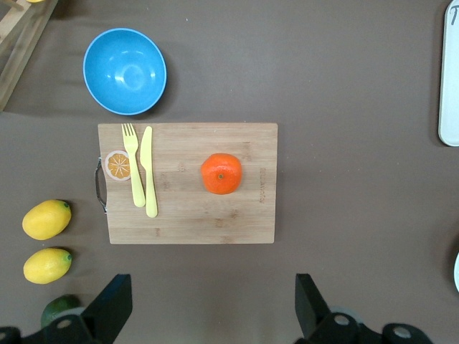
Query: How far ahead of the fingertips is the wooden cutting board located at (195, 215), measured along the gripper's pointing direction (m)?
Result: 0.374 m
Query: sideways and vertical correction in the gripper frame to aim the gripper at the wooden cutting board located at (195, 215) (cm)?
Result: left by 6.1 cm, down by 4.9 cm
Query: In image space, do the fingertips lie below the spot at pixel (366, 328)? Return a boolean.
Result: false
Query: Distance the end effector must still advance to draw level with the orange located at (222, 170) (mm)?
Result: 307 mm
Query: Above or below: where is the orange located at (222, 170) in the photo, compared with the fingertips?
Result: above
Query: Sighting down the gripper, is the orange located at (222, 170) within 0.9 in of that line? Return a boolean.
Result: false
